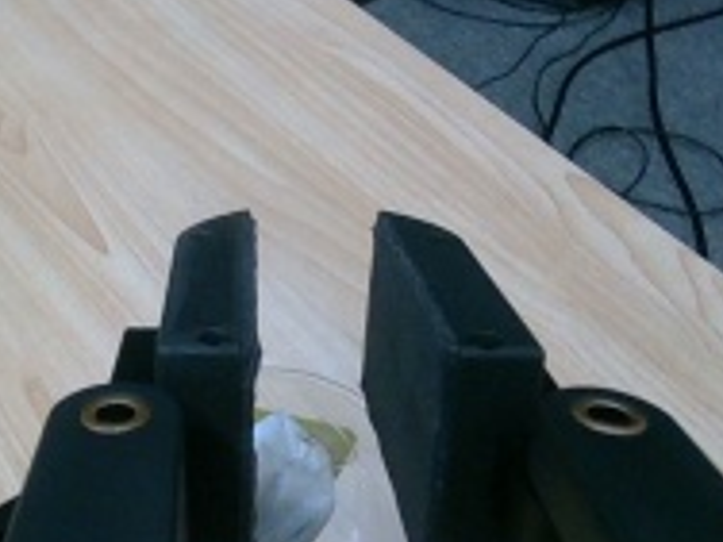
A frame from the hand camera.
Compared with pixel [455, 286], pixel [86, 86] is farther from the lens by 29.9 centimetres.
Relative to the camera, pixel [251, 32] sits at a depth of 42.6 centimetres.
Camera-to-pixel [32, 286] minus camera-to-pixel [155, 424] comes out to 24.7 centimetres.
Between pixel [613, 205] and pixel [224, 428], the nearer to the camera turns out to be pixel [224, 428].
